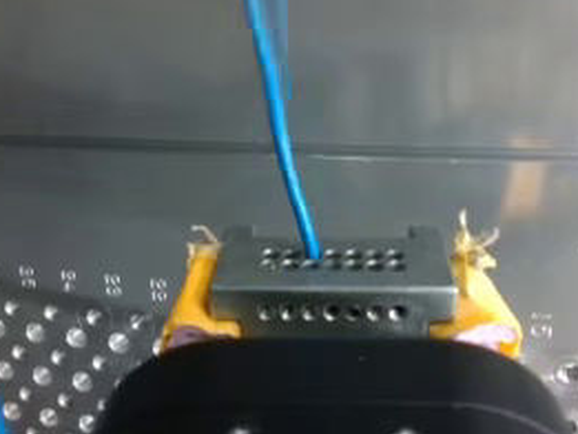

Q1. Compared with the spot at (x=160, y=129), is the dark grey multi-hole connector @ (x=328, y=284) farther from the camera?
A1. no

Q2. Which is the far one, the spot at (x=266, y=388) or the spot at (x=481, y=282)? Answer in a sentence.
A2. The farther one is the spot at (x=481, y=282).

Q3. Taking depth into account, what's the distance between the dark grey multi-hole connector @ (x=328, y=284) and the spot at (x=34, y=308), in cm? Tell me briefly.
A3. Estimated: 20.1 centimetres.

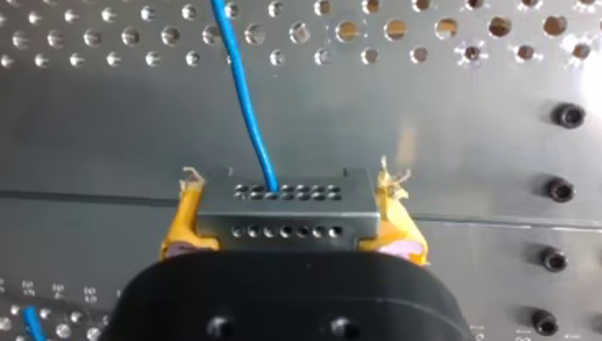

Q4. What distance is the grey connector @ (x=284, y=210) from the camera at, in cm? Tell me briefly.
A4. Approximately 11.6 centimetres.

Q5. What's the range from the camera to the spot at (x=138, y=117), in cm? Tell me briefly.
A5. Around 23.7 centimetres.

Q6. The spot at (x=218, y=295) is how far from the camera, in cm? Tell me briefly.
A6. Looks like 7.8 centimetres.

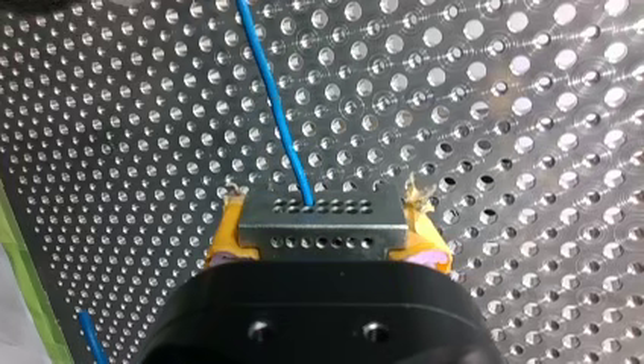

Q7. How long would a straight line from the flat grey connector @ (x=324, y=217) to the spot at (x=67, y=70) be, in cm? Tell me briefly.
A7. About 31.4 centimetres.

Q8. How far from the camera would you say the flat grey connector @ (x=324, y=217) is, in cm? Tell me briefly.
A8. 11.8 centimetres from the camera.

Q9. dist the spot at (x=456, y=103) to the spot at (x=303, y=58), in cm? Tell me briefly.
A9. Around 9.2 centimetres, point to point.

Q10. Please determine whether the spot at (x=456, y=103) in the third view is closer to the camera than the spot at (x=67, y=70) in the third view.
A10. yes

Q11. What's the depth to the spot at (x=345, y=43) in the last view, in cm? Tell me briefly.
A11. About 25.3 centimetres from the camera.

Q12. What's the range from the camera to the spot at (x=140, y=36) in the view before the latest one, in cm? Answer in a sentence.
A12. The spot at (x=140, y=36) in the view before the latest one sits about 22.7 centimetres away.

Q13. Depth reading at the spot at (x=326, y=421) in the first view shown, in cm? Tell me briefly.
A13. Looks like 7.4 centimetres.

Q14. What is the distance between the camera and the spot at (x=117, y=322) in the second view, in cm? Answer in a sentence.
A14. That's 7.7 centimetres.

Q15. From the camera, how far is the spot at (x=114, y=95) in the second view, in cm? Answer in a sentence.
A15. It's about 23.7 centimetres away.

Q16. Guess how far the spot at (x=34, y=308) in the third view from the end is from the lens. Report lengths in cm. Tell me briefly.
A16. Estimated at 28.1 centimetres.

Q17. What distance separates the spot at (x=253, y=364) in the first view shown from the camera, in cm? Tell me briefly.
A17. Roughly 8.3 centimetres.

